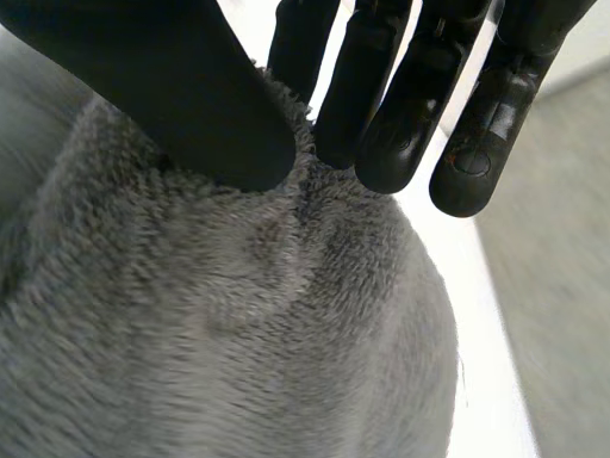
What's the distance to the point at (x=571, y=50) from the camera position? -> Roughly 29.0 inches
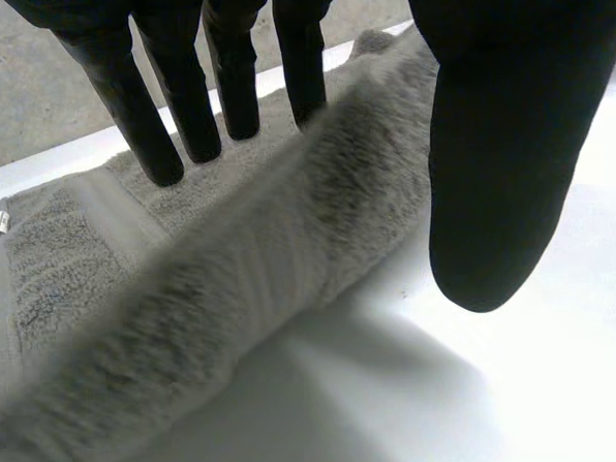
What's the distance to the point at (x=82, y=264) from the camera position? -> Roughly 8.9 inches
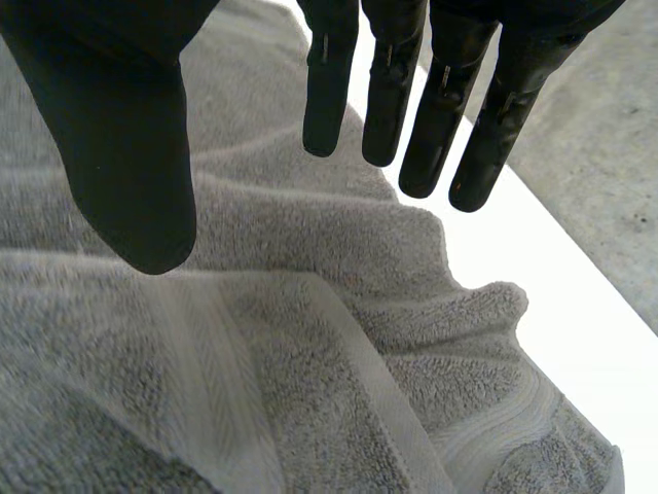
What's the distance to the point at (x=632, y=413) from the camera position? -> Roughly 16.2 inches
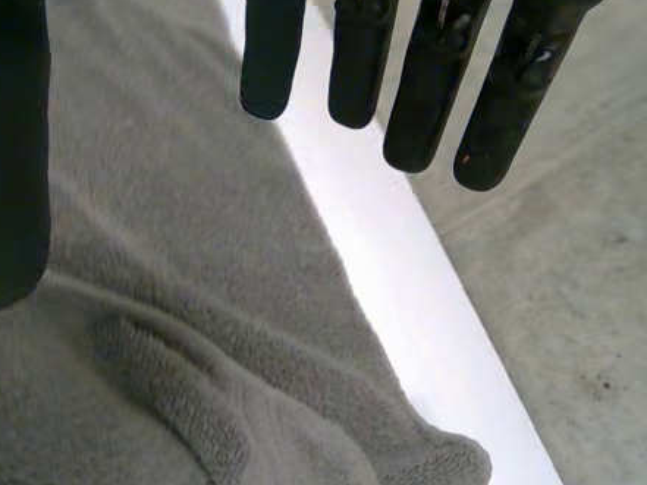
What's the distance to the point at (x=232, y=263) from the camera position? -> Roughly 13.4 inches
